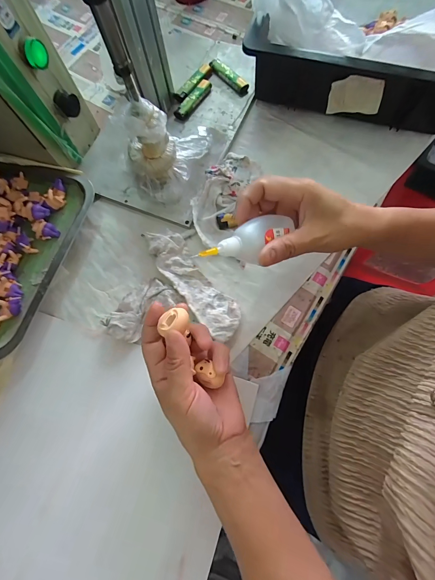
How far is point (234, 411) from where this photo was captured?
0.879 feet

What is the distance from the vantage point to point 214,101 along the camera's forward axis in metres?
0.425

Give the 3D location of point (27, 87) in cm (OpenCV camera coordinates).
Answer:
(-21.6, -23.1, 29.4)

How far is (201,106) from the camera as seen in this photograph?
42.5 centimetres

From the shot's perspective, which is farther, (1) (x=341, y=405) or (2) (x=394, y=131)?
(2) (x=394, y=131)

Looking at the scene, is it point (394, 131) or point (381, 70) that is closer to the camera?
point (381, 70)

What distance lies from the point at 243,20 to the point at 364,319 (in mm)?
566

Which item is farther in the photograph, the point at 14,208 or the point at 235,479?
the point at 14,208

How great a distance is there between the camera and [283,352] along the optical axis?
0.338 meters

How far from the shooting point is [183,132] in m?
0.413

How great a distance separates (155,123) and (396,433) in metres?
0.411

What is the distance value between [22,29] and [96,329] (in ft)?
1.118

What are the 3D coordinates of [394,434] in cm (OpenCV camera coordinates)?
(17.7, 14.3, 29.6)

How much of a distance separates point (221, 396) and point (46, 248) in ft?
0.986

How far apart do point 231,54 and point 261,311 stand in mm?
434

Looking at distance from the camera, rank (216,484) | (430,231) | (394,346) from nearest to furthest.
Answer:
(216,484) → (430,231) → (394,346)

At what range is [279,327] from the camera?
1.129 feet

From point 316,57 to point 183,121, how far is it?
0.656 ft

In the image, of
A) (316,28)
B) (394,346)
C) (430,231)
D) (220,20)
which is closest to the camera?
(430,231)

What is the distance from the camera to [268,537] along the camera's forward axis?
25.4 cm

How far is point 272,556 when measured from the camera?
0.835 feet

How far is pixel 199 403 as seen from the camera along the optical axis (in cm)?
24.5

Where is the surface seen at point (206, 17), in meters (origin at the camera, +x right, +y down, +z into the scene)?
(-0.022, -0.513, 0.484)
